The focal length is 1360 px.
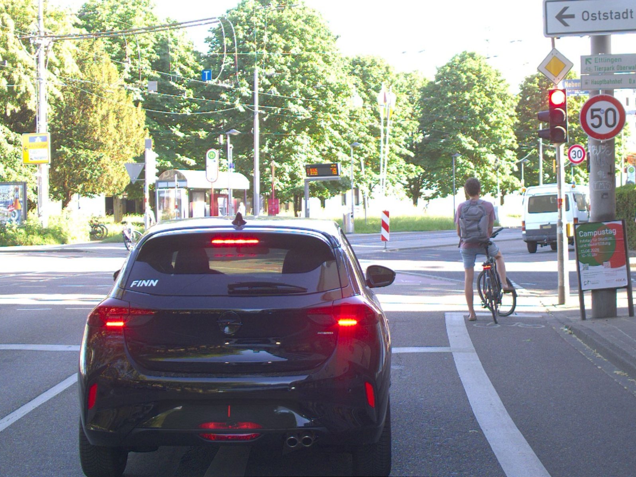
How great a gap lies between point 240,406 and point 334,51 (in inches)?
2766

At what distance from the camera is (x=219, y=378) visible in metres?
6.89

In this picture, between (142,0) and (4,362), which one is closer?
(4,362)

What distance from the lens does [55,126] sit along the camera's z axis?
183ft

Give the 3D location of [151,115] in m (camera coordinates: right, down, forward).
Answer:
(-7.89, -5.80, 64.58)

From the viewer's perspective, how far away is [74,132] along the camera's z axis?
64021mm

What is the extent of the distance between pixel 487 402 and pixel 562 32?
8.10 m

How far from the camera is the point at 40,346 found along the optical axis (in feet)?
47.6

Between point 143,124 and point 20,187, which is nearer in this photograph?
point 20,187

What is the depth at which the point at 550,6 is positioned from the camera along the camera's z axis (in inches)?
685

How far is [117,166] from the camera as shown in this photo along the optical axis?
63547mm

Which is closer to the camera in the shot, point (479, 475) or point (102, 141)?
point (479, 475)

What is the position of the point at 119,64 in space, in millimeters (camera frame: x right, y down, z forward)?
(-9561, -8308, 65543)

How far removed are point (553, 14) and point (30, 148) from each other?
153 ft

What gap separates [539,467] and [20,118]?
5809 cm

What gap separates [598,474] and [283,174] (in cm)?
6847

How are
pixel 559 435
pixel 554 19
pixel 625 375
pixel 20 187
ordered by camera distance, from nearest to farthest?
pixel 559 435 → pixel 625 375 → pixel 554 19 → pixel 20 187

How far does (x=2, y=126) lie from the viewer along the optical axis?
59721 millimetres

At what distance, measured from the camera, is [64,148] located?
180 feet

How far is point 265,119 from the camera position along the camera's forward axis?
7415 cm

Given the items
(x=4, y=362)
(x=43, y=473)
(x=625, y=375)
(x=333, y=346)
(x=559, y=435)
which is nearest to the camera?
(x=333, y=346)

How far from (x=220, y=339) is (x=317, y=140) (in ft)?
226

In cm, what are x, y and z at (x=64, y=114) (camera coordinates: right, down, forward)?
(-1164, -566, 6255)
